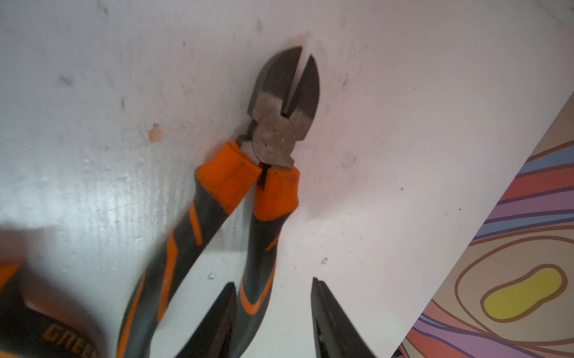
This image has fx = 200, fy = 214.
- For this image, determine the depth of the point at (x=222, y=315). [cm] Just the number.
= 7.1
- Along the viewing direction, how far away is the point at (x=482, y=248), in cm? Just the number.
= 24.6
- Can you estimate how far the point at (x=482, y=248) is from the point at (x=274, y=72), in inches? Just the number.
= 13.0
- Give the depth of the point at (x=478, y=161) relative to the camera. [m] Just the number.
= 0.165
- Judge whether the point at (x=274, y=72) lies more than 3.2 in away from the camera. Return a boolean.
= False
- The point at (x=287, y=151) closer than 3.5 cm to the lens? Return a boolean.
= False
